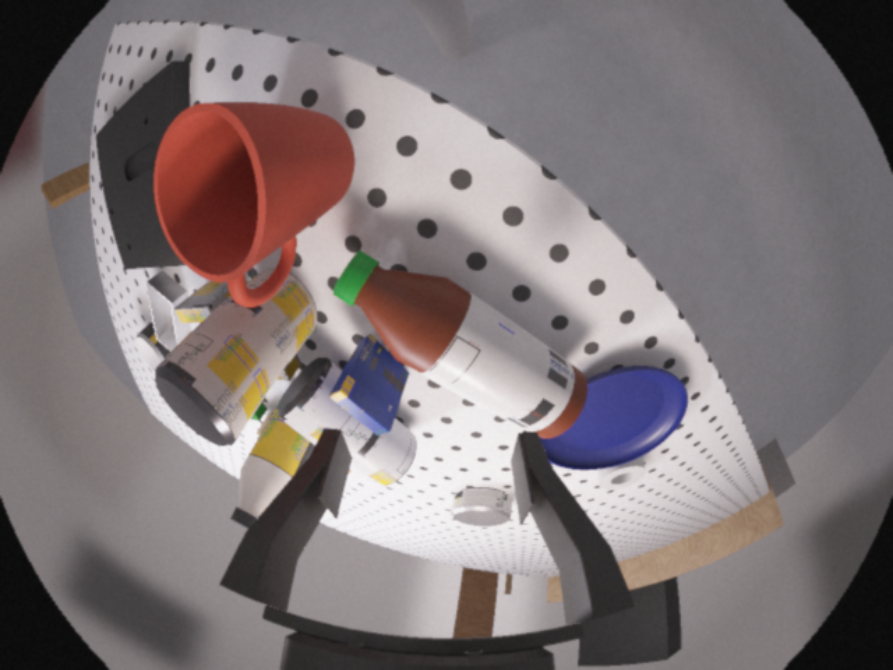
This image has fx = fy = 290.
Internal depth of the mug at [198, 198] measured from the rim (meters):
0.079
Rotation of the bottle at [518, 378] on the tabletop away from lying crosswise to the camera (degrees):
33
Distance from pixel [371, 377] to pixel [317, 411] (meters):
0.052
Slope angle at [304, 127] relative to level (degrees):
87
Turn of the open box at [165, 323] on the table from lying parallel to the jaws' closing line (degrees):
57
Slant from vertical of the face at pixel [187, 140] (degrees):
1
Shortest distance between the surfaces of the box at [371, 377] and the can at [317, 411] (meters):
0.023
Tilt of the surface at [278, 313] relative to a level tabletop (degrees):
90
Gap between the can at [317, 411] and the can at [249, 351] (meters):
0.020
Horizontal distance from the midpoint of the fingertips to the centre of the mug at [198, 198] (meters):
0.150
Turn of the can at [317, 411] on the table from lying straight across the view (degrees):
53
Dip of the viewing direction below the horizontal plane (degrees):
52
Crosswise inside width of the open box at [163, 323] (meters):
0.048
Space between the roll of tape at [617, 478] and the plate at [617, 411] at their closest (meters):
0.010
